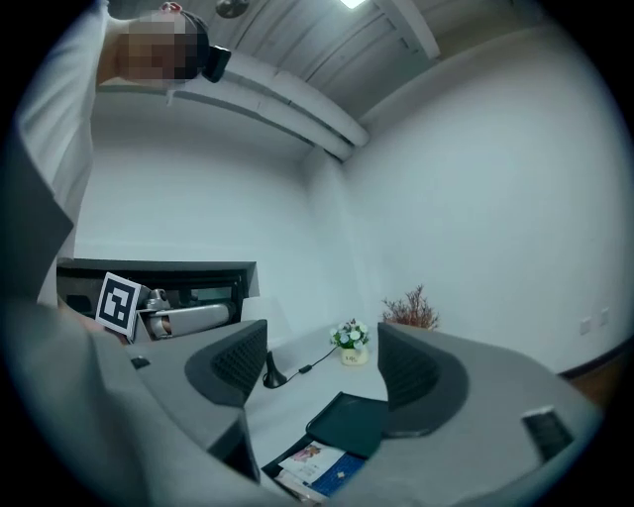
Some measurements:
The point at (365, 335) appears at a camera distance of 53.5cm.
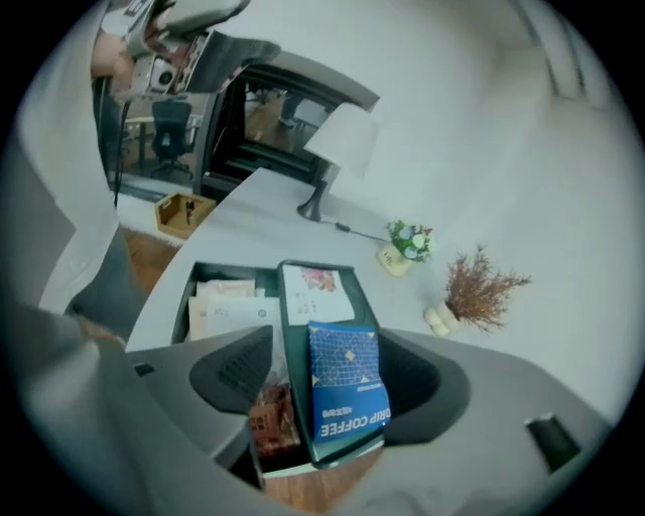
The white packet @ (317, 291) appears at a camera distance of 20.0cm.
